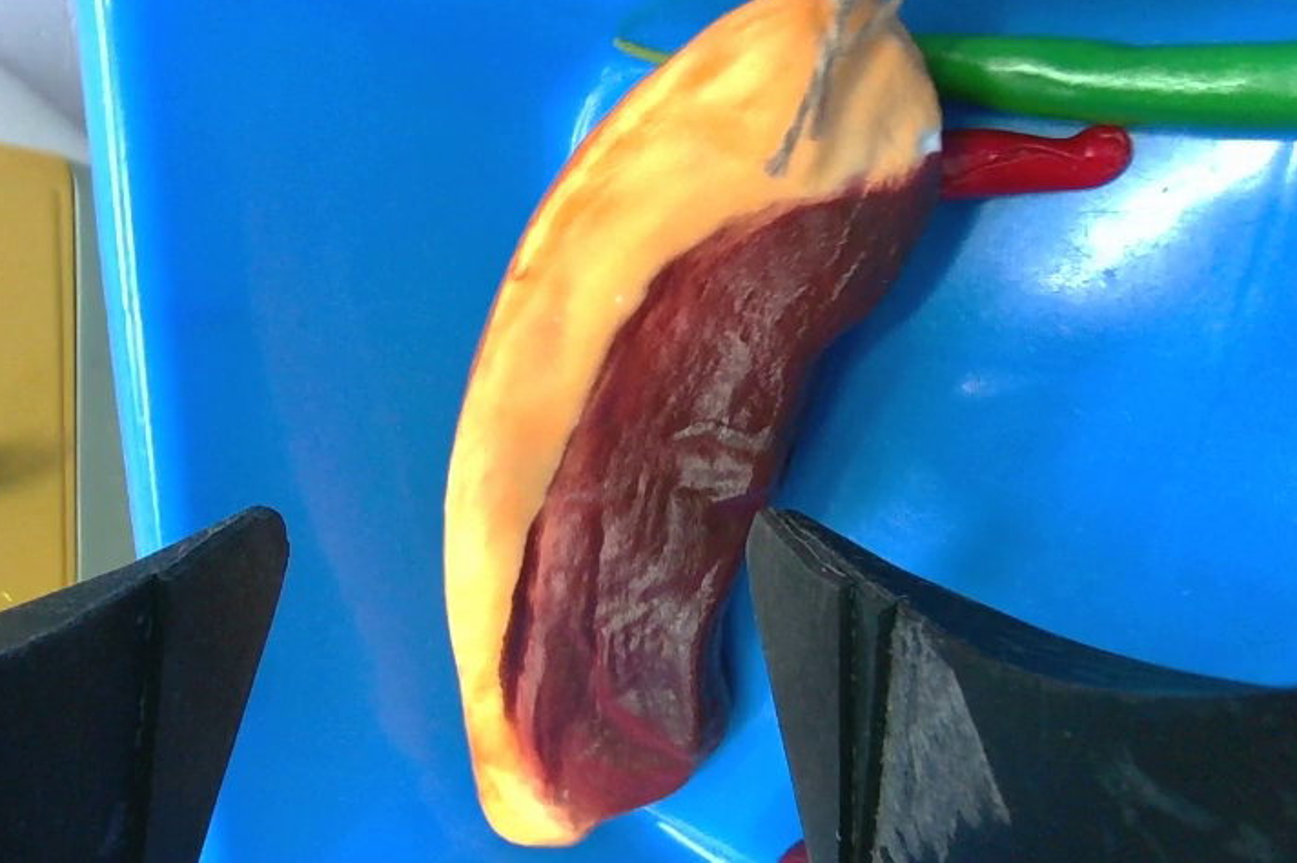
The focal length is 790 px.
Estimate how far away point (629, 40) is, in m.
0.21
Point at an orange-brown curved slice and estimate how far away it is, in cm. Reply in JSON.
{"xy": [660, 445], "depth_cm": 18.2}
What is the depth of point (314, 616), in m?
0.22
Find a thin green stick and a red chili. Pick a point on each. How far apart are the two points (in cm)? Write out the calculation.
Thin green stick: at (1135, 77), depth ≈ 14.3 cm
Red chili: at (1044, 159), depth ≈ 15.7 cm
Offset in the image plane ≈ 1.3 cm
Depth offset = 15.7 − 14.3 = 1.4 cm
Straight-line distance = √(offset in the image plane² + depth offset²) = √(1.3² + 1.4²) = 1.9 cm
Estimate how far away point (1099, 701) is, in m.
0.06
